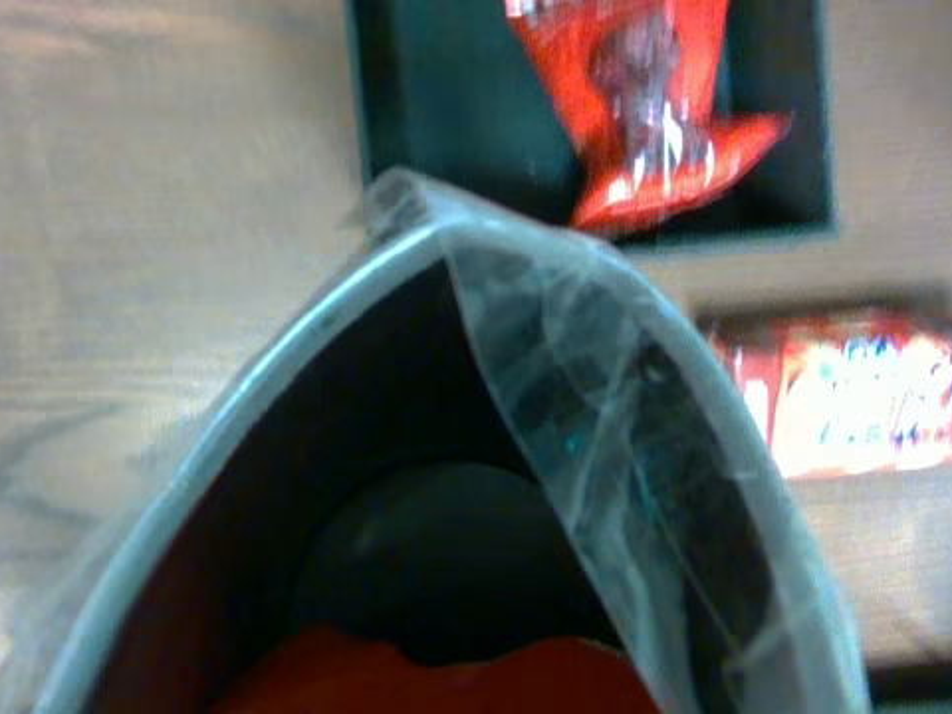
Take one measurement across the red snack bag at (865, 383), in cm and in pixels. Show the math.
Real size ≈ 7.9 cm
Edge pixels: (860, 312), (873, 470)
Size in pixels = √((873 - 860)² + (470 - 312)²) = 159 px
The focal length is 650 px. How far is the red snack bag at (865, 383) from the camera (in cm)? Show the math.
Depth = focal length · real size / size in pixels = 650 · 7.9 / 159 = 32.3 cm
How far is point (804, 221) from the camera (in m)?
0.279
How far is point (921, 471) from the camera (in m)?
0.360
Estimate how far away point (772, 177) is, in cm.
29.7
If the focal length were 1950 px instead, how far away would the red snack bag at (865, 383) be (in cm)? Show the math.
Depth = focal length · real size / size in pixels = 1950 · 7.9 / 159 = 96.9 cm
